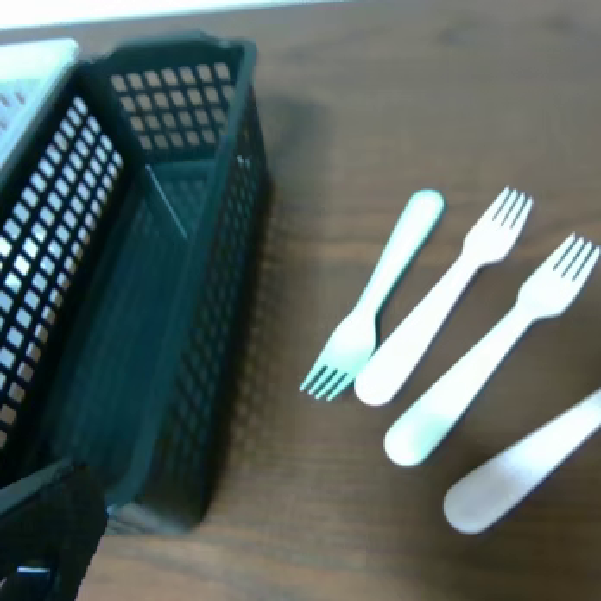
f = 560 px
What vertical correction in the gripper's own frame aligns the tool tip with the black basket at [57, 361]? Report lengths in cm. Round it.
down: 9 centimeters
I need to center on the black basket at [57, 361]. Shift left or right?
left
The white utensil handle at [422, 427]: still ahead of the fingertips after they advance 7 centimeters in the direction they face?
yes
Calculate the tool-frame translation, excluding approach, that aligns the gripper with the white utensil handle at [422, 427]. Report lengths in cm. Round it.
right: 3 centimeters / down: 10 centimeters
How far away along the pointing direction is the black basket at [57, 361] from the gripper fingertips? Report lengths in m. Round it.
0.20 meters
